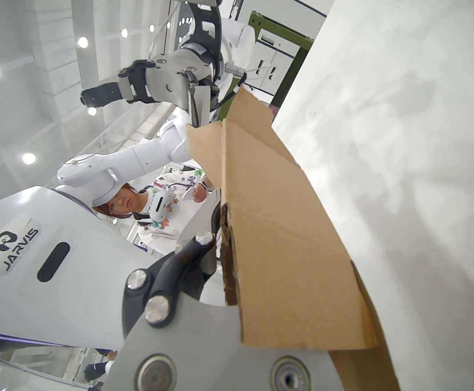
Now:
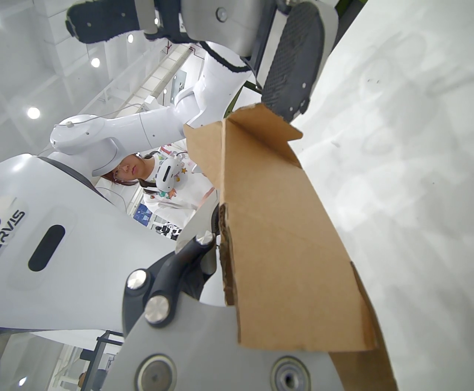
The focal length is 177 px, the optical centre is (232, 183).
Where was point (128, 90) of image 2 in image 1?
[123, 135]
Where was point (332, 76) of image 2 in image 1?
[288, 112]
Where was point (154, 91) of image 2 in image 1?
[148, 134]
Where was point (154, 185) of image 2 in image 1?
[148, 216]
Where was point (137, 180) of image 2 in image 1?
[131, 213]
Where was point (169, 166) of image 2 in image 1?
[162, 197]
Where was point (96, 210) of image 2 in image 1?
[96, 231]
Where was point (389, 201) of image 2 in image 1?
[327, 196]
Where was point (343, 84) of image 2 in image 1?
[295, 117]
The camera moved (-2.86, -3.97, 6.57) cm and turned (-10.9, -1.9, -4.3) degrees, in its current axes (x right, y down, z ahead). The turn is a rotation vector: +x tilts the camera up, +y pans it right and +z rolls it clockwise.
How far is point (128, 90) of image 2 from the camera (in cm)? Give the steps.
Match in image 1: (123, 135)
Lens distortion: small
Without the rotation = (123, 135) rotated by (10.9, 1.9, 4.3) degrees = (128, 89)
Disparity in y = 89 − 90 = -1 px, too small to triangulate
Depth ≈ 509.3 cm
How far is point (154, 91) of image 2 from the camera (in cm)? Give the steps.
Match in image 1: (148, 134)
Lens distortion: small
Without the rotation = (148, 134) rotated by (10.9, 1.9, 4.3) degrees = (154, 90)
Disparity in y = 90 − 91 = -1 px, too small to triangulate
Depth ≈ 535.7 cm
